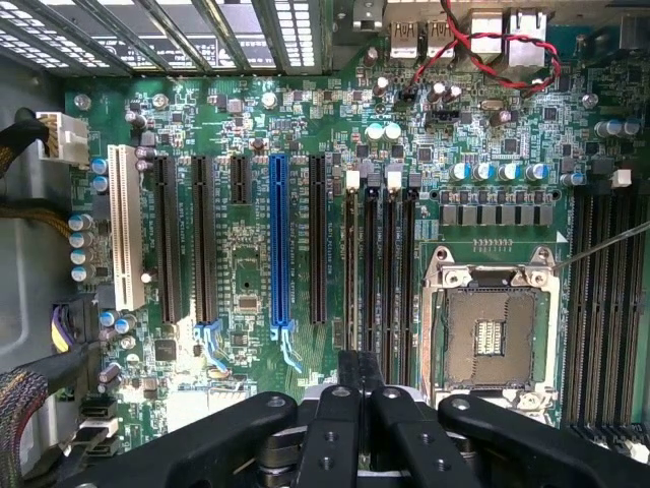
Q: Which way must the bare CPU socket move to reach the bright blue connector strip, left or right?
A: Left
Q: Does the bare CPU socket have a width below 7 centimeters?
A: Yes
